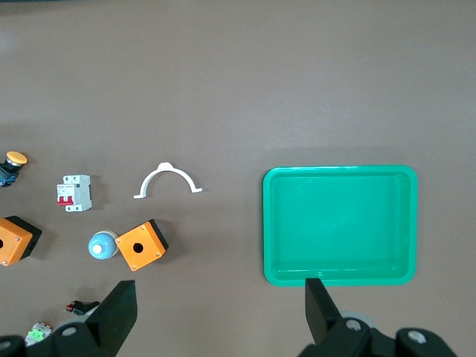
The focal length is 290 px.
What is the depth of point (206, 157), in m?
0.640
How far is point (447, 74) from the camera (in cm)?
61.5
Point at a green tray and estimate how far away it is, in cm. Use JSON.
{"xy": [339, 223], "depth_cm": 64.3}
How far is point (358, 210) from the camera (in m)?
0.640
